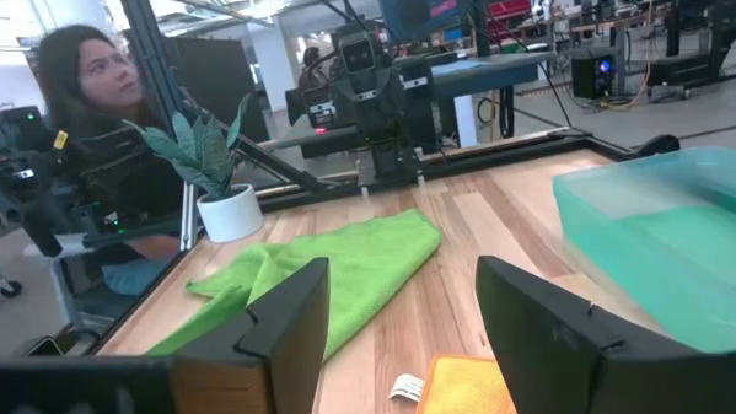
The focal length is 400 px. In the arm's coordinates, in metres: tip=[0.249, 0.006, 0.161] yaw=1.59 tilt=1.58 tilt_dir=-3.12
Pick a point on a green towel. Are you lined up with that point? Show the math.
Green towel: at (379, 249)
Spot straight below the gripper: below the picture
Error right in the picture ~ -0.023 m
Error up in the picture ~ 0.372 m
Picture right, in the arm's axes = (cos(yaw), sin(yaw)) = (cos(1.59), sin(1.59)) = (-0.019, 1.000)
Picture up, in the arm's axes = (-sin(yaw), cos(yaw)) = (-1.000, -0.019)
Move = error right * picture right + error up * picture up = -0.023 * (-0.019, 1.000) + 0.372 * (-1.000, -0.019) = (-0.372, -0.030) m
New position = tip + move = (0.249, 0.006) + (-0.372, -0.030) = (-0.123, -0.024) m
Distance to move = sqrt((-0.372)**2 + (-0.030)**2) = 0.373 m
Lined up (within 0.02 m)? 0.373 >= 0.02, so no
